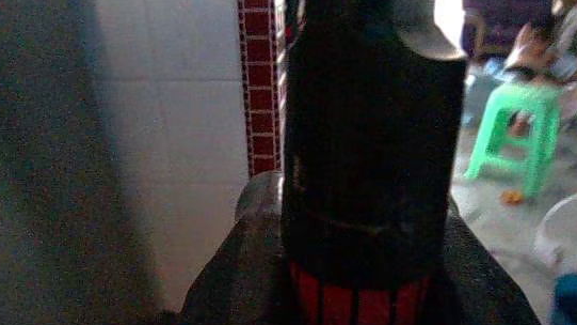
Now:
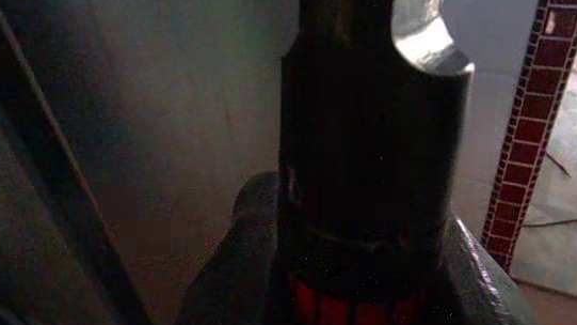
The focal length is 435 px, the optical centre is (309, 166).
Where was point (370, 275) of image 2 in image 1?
on the gripper
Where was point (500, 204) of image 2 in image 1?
hidden
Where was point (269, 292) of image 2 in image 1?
on the gripper
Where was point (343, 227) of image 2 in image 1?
on the gripper
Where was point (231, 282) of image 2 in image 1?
on the gripper
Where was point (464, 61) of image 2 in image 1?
on the gripper
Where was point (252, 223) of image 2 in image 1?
on the gripper
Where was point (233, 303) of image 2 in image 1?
on the gripper
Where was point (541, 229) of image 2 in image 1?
hidden
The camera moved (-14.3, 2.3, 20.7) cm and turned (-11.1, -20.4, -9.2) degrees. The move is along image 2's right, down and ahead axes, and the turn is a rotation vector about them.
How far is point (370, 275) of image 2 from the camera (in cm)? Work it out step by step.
Same point in image 1: it moves with the camera, so can't triangulate
Depth by eye ≈ 5.7 cm
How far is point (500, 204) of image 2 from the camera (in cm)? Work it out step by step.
Same point in image 1: hidden, so can't triangulate
Depth by eye ≈ 85.5 cm
